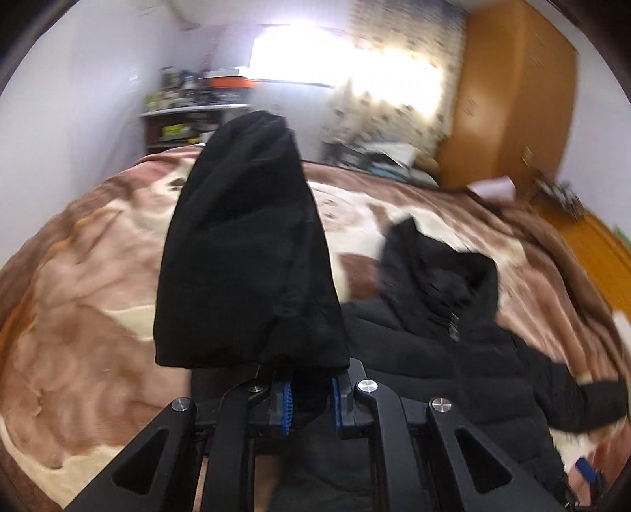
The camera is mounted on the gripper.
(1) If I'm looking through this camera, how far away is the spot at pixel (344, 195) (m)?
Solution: It's about 0.793 m away.
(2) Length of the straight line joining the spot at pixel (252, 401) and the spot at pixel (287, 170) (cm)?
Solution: approx 9.0 cm
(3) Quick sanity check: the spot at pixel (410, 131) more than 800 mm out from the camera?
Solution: yes
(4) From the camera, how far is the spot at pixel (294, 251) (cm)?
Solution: Maybe 9.0 cm.
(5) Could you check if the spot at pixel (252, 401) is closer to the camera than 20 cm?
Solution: yes
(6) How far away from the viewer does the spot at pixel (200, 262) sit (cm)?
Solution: The depth is 8.0 cm.
